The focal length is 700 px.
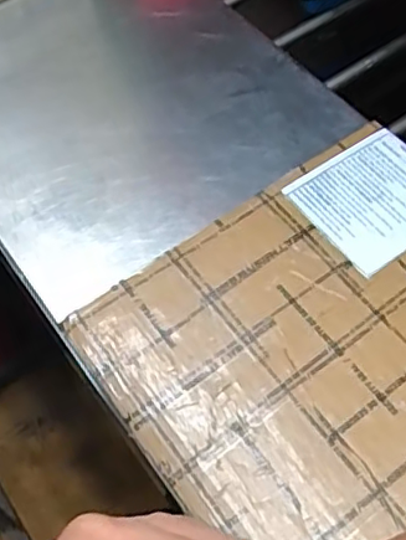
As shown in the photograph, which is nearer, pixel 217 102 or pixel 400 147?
pixel 400 147

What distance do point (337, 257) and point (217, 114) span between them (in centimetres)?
13.9

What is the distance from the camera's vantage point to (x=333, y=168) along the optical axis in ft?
1.370

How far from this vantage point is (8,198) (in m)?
0.430

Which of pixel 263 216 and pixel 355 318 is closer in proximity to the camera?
pixel 355 318

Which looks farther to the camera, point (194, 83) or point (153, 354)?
point (194, 83)

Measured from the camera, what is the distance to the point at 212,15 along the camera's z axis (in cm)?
51.9

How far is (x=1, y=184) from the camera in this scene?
1.430 ft

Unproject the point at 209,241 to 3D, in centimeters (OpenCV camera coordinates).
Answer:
(0.4, -1.6, 39.7)

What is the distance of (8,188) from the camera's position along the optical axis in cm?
43.4

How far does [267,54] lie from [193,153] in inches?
4.14

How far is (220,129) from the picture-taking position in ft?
1.494

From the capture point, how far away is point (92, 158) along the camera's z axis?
0.447 meters

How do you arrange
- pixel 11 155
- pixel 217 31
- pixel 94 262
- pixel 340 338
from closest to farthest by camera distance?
pixel 340 338 → pixel 94 262 → pixel 11 155 → pixel 217 31

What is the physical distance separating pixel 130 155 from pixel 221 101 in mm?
75

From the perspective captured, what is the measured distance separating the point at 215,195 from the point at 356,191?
8.5cm

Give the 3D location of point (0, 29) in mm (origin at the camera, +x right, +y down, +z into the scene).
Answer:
(-160, -190, 545)

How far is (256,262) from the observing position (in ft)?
1.268

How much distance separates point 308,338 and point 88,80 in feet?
0.848

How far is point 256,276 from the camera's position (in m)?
0.382

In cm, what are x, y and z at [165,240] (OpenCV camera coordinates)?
(-2.2, -1.8, 40.9)

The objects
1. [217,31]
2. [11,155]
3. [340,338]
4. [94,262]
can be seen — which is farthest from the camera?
[217,31]

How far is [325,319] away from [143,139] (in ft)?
0.578
